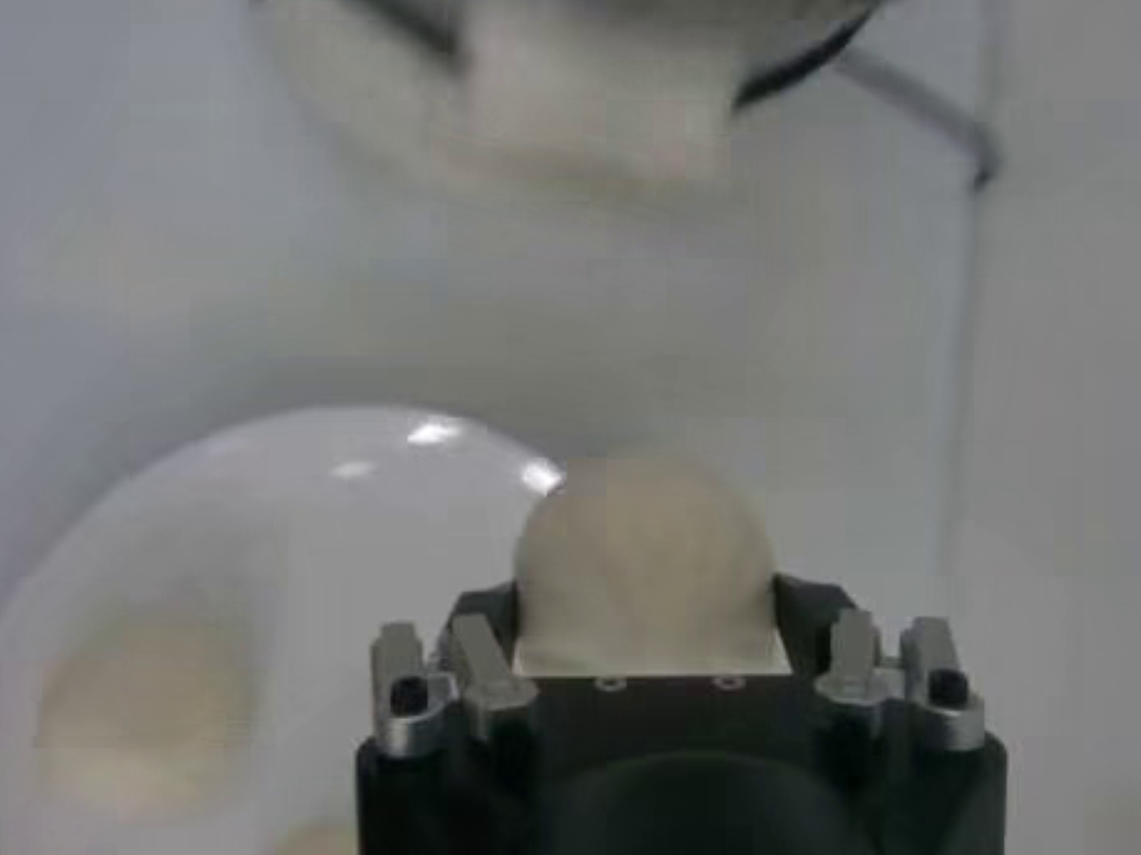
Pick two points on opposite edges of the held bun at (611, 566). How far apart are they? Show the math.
True size ≈ 7.1 cm
Edges: (515, 568), (774, 563)
Apparent size = sqrt((774 - 515)^2 + (568 - 563)^2) = 259 px
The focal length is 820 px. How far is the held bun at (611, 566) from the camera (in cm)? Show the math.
Distance from the camera = focal length * true size / apparent size = 820 * 7.1 / 259 = 22.5 cm
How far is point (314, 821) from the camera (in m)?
0.368
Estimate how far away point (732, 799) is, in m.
0.129
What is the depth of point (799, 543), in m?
0.460
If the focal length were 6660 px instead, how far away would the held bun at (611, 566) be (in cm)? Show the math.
Distance from the camera = focal length * true size / apparent size = 6660 * 7.1 / 259 = 182.6 cm
